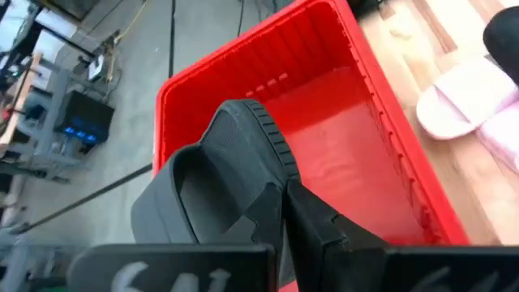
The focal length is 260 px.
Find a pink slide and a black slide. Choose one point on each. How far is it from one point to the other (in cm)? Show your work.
Pink slide: pixel (473, 92), depth: about 46.1 cm
Black slide: pixel (228, 171), depth: about 13.5 cm
Gap in the image plane: about 40.8 cm
Depth gap = 46.1 - 13.5 = 32.6 cm
Total distance = sqrt(gap in the image plane^2 + depth gap^2) = sqrt(40.8^2 + 32.6^2) = 52.2 cm
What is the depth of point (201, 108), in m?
0.672
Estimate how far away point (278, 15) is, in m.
0.512
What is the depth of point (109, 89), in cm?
322.7
